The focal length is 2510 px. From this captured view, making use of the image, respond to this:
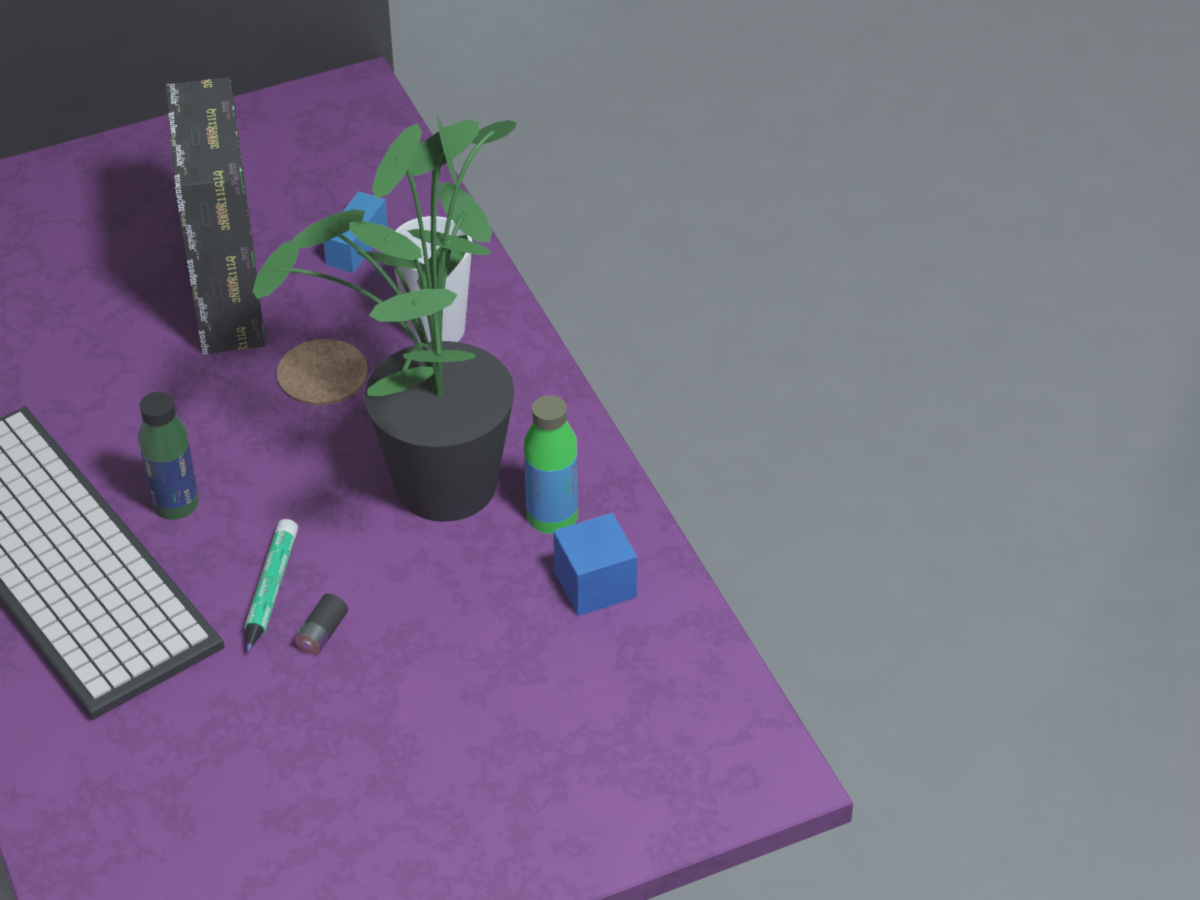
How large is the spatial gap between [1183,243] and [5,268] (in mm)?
1708

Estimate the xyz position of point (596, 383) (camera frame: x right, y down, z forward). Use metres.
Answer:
(-0.005, -0.087, 3.289)

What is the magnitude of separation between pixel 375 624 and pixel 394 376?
0.253 m

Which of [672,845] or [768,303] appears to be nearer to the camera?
[672,845]

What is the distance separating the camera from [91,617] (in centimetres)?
217.1

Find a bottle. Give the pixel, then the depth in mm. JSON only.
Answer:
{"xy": [550, 467], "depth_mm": 2196}

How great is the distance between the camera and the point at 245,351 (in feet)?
7.950

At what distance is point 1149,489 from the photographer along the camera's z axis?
3154mm

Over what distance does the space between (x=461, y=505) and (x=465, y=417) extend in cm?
9.8

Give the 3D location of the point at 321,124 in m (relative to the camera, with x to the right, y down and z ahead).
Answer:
(-0.296, -0.346, 2.662)

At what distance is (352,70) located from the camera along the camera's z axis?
272.6 centimetres

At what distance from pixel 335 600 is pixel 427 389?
204 millimetres

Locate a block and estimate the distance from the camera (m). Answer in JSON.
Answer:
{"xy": [595, 564], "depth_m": 2.159}

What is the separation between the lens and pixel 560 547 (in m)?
2.180

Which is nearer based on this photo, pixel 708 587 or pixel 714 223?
pixel 708 587

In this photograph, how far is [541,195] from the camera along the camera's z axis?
3.550 metres

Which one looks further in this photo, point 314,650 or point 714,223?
point 714,223

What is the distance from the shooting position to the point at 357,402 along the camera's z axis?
237.5 cm

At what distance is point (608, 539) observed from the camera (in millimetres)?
2179
